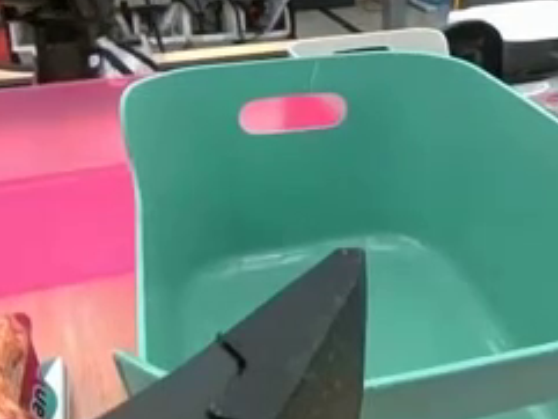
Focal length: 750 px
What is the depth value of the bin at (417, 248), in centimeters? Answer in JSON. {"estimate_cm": 44.1}
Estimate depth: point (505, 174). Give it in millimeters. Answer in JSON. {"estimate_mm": 357}
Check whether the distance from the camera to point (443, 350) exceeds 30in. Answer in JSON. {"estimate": false}
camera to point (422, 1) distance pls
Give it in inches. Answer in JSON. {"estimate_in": 124.5}
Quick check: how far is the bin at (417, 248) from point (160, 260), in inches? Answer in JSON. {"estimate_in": 5.9}
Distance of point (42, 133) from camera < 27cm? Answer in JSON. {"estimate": false}
